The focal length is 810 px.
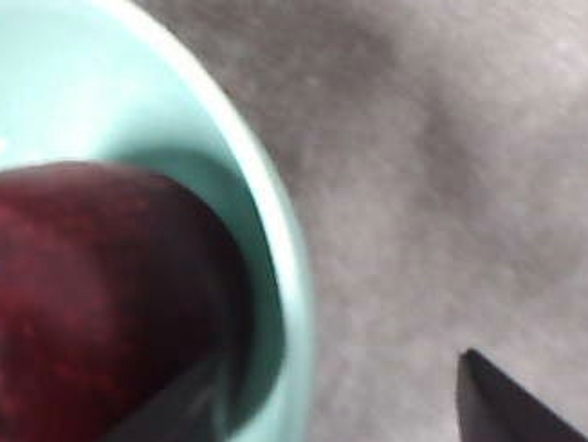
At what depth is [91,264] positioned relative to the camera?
12.3 cm

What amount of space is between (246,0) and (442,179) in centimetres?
5.5

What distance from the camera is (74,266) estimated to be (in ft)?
0.398

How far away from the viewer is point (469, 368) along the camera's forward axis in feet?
0.373

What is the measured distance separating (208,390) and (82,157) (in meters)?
0.076

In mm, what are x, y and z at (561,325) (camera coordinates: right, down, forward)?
(50, 20, 151)

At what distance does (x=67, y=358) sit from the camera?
116 millimetres

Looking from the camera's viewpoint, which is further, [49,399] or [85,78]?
[85,78]

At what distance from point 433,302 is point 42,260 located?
0.243 feet

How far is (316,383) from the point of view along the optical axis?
164mm

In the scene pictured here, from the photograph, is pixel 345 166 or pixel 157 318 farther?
pixel 345 166

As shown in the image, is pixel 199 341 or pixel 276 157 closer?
pixel 199 341

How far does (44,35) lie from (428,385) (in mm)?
97

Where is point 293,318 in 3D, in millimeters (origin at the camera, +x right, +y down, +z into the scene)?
(0, 14, 120)

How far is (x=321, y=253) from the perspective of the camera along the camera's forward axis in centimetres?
16.3

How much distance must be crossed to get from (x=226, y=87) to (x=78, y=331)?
0.068 meters

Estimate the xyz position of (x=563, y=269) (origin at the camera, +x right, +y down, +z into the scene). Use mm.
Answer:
(50, 9, 150)

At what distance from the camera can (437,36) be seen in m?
0.156

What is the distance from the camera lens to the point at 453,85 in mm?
155

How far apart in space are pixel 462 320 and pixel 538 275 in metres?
0.017

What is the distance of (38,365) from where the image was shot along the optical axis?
11.5 centimetres
